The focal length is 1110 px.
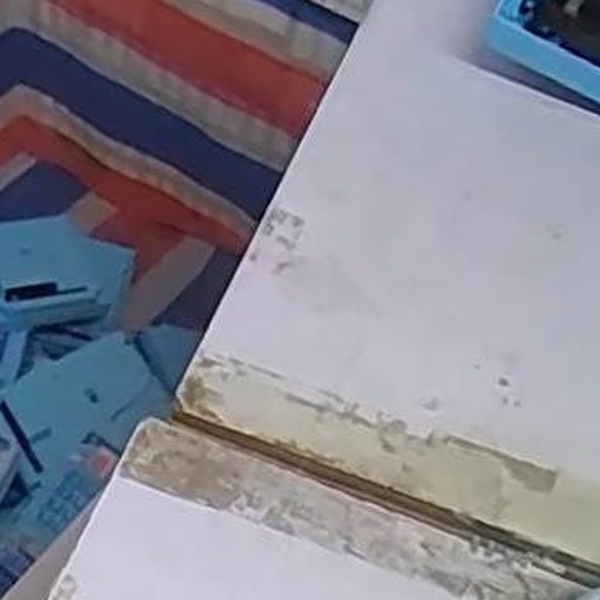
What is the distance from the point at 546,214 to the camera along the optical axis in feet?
1.622

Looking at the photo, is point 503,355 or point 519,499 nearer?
point 519,499

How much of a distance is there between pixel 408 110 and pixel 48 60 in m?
0.919

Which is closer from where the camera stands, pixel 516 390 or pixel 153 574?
pixel 153 574

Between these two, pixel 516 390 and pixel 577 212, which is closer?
pixel 516 390

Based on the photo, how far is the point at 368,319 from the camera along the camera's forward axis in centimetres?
43.1

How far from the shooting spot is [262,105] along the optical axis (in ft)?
3.902

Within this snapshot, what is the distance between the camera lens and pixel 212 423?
39.0 centimetres

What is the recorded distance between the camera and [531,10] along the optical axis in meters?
0.536

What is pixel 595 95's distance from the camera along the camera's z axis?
1.759ft

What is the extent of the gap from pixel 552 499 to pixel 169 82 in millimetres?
943

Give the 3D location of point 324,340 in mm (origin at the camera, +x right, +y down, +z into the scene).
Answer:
(9, 15, 420)

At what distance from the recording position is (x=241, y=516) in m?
0.374

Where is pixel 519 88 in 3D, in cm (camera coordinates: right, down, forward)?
(10.5, -10.2, 55.1)

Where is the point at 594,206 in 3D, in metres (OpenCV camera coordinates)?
(0.129, -0.041, 0.505)

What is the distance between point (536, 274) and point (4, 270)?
2.592 ft

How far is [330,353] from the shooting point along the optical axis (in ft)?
1.364

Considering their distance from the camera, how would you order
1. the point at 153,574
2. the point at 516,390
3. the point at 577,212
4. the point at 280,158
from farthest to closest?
the point at 280,158 → the point at 577,212 → the point at 516,390 → the point at 153,574

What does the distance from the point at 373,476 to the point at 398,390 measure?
0.037 meters

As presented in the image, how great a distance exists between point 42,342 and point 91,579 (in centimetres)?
85.1

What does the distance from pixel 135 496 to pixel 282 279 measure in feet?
0.364

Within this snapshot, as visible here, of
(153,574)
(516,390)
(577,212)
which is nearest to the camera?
(153,574)

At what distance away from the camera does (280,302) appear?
0.432 meters
